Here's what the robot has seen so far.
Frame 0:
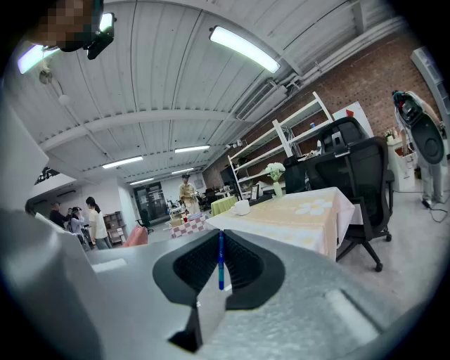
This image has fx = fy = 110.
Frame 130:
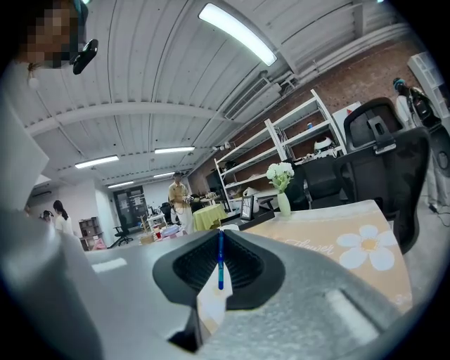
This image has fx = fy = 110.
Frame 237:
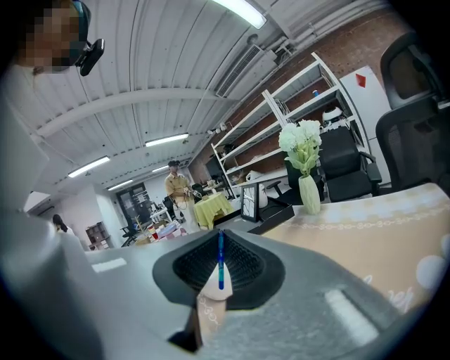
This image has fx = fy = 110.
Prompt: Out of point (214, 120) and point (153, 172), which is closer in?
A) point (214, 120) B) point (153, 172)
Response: A

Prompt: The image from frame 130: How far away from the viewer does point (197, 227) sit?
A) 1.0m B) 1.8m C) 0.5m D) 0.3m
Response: B

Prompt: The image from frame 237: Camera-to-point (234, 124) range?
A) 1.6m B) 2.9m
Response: B

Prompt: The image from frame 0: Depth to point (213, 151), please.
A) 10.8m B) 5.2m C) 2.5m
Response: B

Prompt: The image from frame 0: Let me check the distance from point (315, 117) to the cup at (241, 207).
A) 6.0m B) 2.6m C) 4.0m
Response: B

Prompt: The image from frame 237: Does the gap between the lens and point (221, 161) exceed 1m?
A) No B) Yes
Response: B

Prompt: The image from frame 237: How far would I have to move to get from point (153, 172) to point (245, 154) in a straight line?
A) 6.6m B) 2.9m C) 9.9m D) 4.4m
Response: D

